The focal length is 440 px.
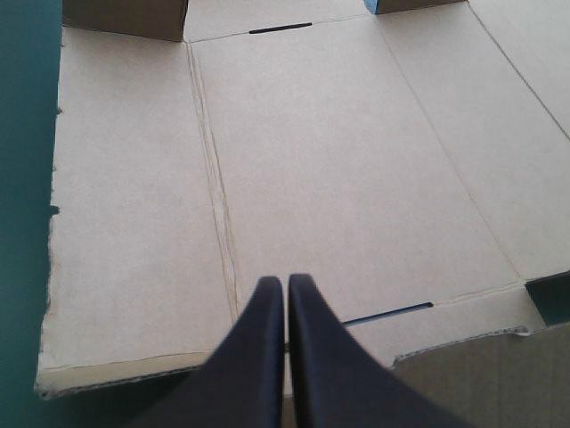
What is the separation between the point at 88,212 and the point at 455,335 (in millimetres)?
251

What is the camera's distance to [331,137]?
0.345 metres

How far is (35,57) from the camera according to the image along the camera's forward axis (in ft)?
1.288

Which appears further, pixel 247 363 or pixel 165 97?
pixel 165 97

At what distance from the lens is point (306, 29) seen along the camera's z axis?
0.414 m

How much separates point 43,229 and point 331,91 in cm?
24.2

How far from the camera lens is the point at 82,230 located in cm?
29.8

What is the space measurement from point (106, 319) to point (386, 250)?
0.595 ft

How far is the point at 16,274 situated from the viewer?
285 millimetres

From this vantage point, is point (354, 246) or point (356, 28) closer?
point (354, 246)

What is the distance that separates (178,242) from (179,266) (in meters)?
0.017

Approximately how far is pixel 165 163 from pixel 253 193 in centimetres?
7.2

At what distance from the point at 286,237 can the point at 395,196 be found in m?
0.085

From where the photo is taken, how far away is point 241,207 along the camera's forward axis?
31.0 centimetres

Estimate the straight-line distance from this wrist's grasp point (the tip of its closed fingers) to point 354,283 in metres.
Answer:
0.170

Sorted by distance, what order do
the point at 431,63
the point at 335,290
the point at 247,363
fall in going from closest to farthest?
the point at 247,363 < the point at 335,290 < the point at 431,63

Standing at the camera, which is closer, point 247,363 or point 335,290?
point 247,363

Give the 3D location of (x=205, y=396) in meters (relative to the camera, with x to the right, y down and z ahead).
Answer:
(-0.011, 0.031, 0.067)

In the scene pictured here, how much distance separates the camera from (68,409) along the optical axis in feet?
0.811

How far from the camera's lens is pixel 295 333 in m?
0.095

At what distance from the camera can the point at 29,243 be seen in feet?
0.972

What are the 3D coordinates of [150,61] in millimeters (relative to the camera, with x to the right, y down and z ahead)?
(-115, -115, 391)

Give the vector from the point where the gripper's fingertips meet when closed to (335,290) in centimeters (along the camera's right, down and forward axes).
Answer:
(3.3, 3.1, 15.9)

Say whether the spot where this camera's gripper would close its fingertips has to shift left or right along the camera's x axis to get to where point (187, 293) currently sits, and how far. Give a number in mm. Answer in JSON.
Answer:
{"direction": "left", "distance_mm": 60}

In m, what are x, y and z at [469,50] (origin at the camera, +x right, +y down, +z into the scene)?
(0.169, -0.127, 0.399)

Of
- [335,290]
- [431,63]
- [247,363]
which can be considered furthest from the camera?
[431,63]

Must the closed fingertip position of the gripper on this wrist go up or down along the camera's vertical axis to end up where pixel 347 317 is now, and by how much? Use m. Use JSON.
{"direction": "down", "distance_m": 0.045}
